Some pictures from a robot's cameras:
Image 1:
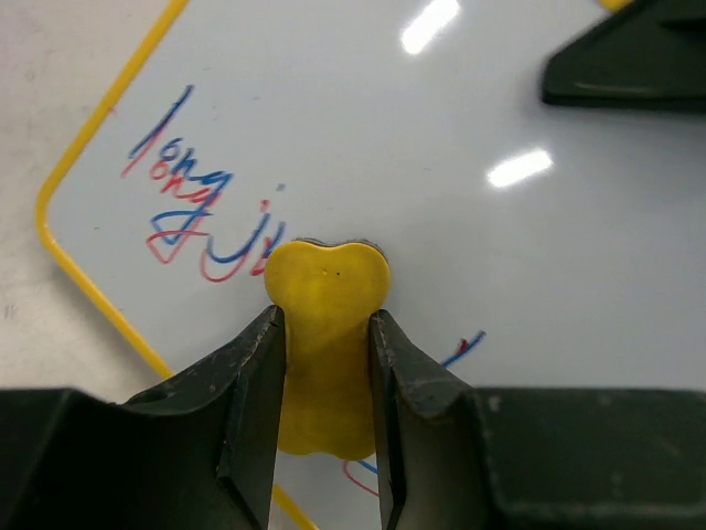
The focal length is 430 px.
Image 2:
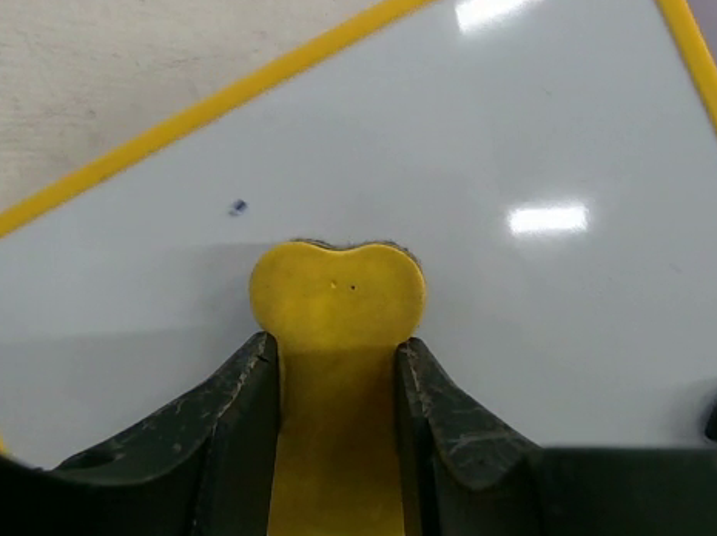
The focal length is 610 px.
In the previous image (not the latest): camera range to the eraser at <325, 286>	5.3 in.
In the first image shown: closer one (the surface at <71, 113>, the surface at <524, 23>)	The surface at <524, 23>.
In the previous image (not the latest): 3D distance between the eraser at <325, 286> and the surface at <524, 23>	4.2 in.
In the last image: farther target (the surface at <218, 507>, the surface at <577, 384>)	The surface at <577, 384>.
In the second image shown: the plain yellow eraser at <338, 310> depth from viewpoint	5.3 in.
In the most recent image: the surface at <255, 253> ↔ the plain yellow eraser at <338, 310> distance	1.3 in.
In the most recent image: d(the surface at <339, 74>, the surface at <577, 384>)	3.8 in.
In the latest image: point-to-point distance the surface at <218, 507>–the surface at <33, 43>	7.8 in.
